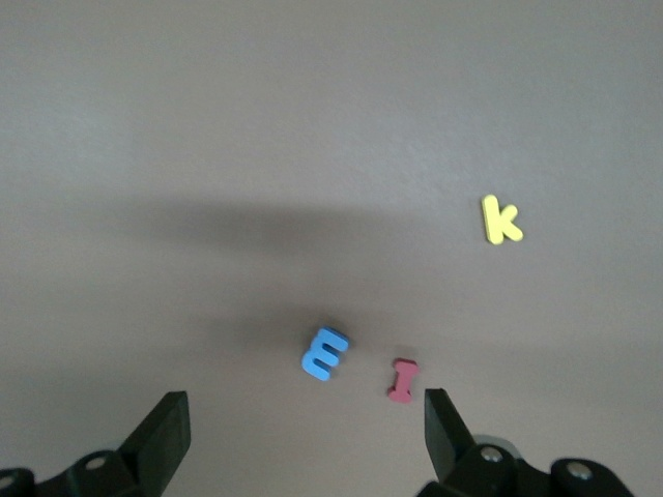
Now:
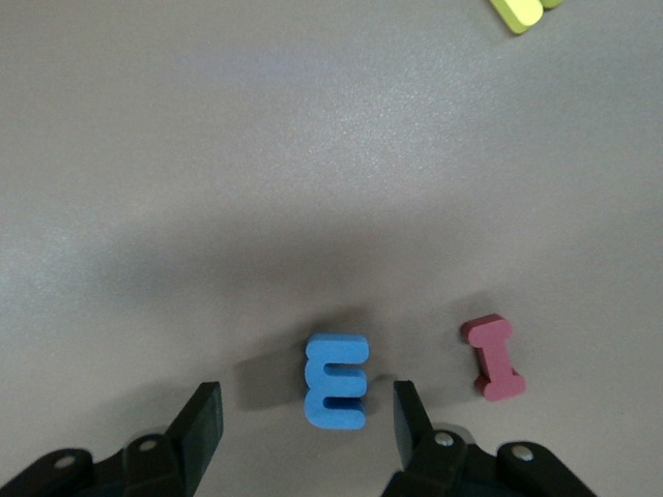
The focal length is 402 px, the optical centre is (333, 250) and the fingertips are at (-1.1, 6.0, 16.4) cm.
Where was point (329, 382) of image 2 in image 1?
[321, 352]
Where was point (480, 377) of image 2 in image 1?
[391, 387]
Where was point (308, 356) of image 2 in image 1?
[318, 335]
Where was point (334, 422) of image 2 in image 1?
[312, 371]
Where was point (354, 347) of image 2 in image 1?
[341, 342]
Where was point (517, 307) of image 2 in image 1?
[427, 363]
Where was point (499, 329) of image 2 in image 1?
[412, 369]
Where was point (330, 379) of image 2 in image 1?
[322, 351]
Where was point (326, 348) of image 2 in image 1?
[328, 335]
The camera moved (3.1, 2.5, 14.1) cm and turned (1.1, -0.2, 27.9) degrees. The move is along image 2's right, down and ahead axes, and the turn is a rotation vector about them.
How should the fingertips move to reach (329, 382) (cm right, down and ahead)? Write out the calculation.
In image 1: (321, 352)
Lens distortion: small
With the camera's turn undone = (321, 352) rotated by (-1.1, 0.2, -27.9) degrees = (374, 353)
Disparity in x = 374 − 329 = 45 px
Pixels from centre = 374 − 333 = 41 px
Depth = (focal length × move right − pixels from centre × move ahead) / disparity = (402 × 3.1 − 41 × 14.1) / 45 = (1246.2 − 578.1) / 45 = 668.1 / 45 = 14.8 cm
Right of the camera = (x − centre x) × depth / focal length = (329 − 333) × 14.8 / 402 = -0.1 cm
Down from the camera = (y − centre y) × depth / focal length = (382 − 250) × 14.8 / 402 = 4.9 cm
Offset = (right, down, depth) − fingertips = (-0.1, 4.9, 14.8) − (-1.1, 6.0, 16.4) = (1.0, -1.1, -1.6) cm
Would the fingertips close on that exact spot? maybe
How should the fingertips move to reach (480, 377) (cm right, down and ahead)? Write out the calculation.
In image 1: (391, 387)
Lens distortion: small
With the camera's turn undone = (391, 387) rotated by (-1.1, 0.2, -27.9) degrees = (452, 352)
Disparity in x = 452 − 480 = -28 px
Pixels from centre = 452 − 333 = 119 px
Depth = (focal length × move right − pixels from centre × move ahead) / disparity = (402 × 3.1 − 119 × 14.1) / (-28) = (1246.2 − 1677.9) / (-28) = -431.7 / (-28) = 15.4 cm
Right of the camera = (x − centre x) × depth / focal length = (480 − 333) × 15.4 / 402 = 5.6 cm
Down from the camera = (y − centre y) × depth / focal length = (377 − 250) × 15.4 / 402 = 4.9 cm
Offset = (right, down, depth) − fingertips = (5.6, 4.9, 15.4) − (-1.1, 6.0, 16.4) = (6.7, -1.1, -1.0) cm
Would the fingertips close on that exact spot? no
